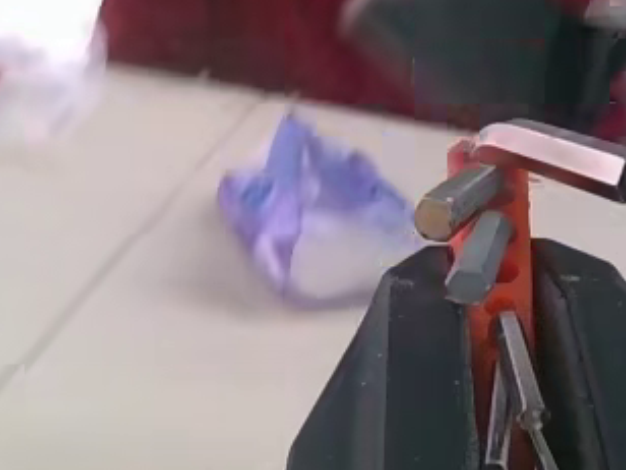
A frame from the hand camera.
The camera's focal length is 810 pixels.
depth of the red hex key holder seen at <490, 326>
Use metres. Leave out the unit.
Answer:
0.080
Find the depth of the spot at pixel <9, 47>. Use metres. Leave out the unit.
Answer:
0.659
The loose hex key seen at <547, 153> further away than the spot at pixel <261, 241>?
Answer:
No
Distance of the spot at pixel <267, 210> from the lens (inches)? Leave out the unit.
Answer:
16.4
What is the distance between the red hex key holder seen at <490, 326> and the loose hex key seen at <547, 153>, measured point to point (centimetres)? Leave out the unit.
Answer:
2.6
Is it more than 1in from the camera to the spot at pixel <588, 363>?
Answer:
Yes
